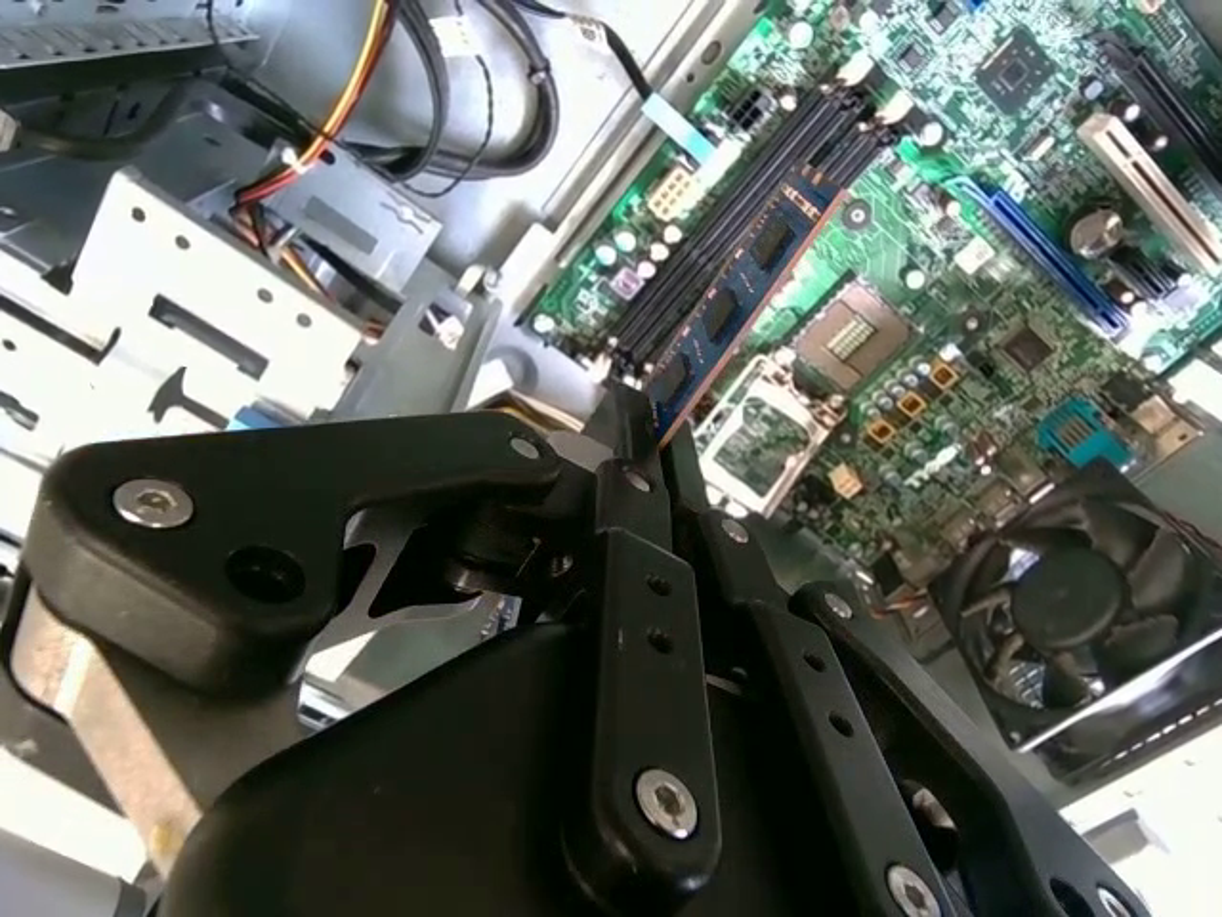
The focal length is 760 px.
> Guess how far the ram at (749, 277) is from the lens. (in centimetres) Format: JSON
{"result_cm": 14.0}
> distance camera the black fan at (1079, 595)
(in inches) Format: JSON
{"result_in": 11.2}
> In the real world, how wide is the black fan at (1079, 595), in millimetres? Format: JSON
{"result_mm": 90}
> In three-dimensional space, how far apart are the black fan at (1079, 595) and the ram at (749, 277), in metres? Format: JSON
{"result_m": 0.229}
